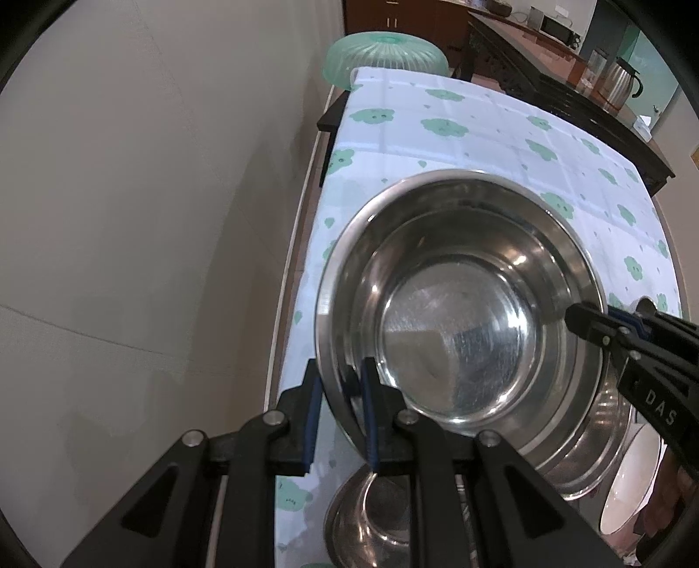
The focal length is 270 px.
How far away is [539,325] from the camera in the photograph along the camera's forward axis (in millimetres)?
152

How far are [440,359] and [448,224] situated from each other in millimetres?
87

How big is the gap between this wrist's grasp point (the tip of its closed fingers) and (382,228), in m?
0.08

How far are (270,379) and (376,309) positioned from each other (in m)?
0.81

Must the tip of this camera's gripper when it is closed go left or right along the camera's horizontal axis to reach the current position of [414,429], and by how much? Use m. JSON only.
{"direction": "right", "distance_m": 0.022}

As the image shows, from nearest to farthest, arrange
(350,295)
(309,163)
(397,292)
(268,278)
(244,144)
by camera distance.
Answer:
(350,295) < (397,292) < (244,144) < (268,278) < (309,163)

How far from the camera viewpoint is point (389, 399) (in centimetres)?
9.1

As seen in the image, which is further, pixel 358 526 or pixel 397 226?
pixel 358 526

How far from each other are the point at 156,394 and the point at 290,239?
0.75 metres

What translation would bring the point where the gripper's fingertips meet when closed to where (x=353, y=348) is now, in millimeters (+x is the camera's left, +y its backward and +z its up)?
(-6, -5, 10)

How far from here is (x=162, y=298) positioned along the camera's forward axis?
0.36m

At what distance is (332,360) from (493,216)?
0.446ft

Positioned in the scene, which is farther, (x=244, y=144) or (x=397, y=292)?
(x=244, y=144)

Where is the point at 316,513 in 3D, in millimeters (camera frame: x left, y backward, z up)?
(25, -195, -206)

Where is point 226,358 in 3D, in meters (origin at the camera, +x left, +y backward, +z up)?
(0.276, -0.584, -0.142)

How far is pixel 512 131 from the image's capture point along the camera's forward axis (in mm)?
319

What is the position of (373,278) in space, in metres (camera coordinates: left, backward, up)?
(-0.018, -0.152, 0.012)

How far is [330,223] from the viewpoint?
280mm

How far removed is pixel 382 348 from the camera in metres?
0.16

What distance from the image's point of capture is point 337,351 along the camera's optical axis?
11.5cm

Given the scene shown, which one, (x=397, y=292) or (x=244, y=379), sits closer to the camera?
(x=397, y=292)

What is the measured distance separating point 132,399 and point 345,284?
0.38m

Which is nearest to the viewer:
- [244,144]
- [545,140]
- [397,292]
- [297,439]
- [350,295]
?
[297,439]

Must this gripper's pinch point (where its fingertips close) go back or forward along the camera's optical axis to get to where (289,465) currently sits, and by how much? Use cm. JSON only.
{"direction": "back", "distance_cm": 6.6}

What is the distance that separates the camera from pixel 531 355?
152 millimetres

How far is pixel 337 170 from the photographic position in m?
0.30

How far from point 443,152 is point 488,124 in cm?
13.9
